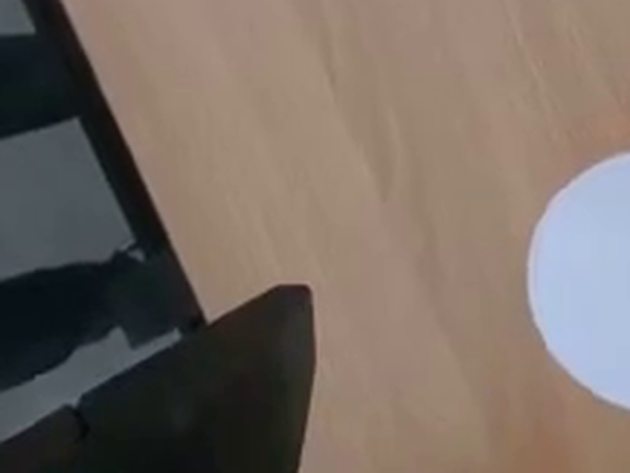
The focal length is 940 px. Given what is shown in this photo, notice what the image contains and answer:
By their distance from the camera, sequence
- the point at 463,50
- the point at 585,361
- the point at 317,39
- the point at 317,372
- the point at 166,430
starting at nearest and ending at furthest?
the point at 166,430, the point at 585,361, the point at 463,50, the point at 317,39, the point at 317,372

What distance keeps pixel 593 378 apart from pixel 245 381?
0.09 meters

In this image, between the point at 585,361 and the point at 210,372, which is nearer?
the point at 210,372

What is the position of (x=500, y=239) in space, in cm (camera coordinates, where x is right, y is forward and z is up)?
(4.7, 23.4, -0.1)

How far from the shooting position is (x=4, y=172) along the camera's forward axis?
1556mm

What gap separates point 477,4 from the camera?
8.79 inches

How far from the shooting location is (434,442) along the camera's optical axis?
259mm

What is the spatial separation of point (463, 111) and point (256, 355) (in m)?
0.15

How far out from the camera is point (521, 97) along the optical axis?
22.3 centimetres

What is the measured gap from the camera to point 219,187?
0.909 feet

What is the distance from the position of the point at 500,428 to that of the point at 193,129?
0.393 feet

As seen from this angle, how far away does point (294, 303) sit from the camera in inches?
4.07

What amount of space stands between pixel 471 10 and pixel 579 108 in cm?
3.6

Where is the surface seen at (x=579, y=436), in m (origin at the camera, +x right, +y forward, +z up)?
(0.067, 0.235, -0.051)

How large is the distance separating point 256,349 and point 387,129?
0.16 m

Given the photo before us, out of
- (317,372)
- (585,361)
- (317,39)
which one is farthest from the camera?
(317,372)

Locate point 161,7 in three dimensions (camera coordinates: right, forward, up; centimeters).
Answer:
(-4.2, 27.3, 6.5)

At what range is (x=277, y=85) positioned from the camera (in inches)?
10.19

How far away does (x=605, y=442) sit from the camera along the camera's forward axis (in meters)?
0.23

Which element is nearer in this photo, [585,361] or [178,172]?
[585,361]

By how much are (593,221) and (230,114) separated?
14.0 cm

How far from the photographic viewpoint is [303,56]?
0.25 m

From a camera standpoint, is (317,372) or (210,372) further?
(317,372)
